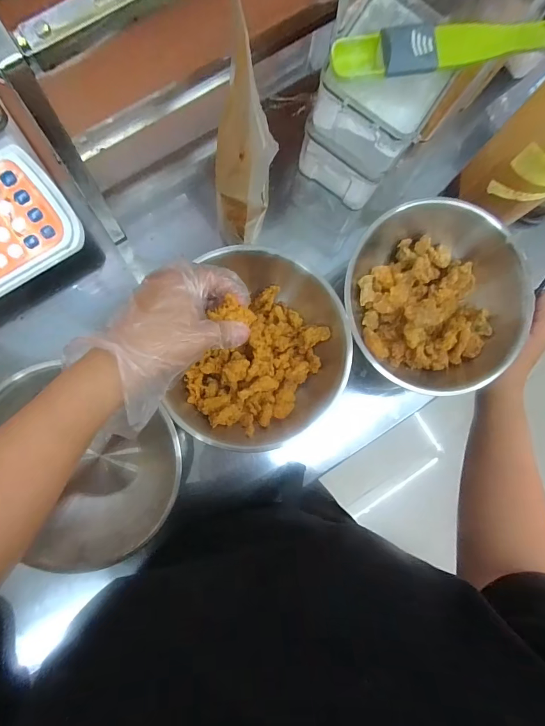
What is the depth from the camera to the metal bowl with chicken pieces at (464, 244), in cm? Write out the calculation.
Edges: (438, 197), (438, 396)
Actual span across the view ≈ 21.8 cm
Span in the image = 396 − 197 = 199 px
Focal length ≈ 380 px
Distance = focal length × actual span / span in the image = 380 × 21.8 / 199 = 41.6 cm
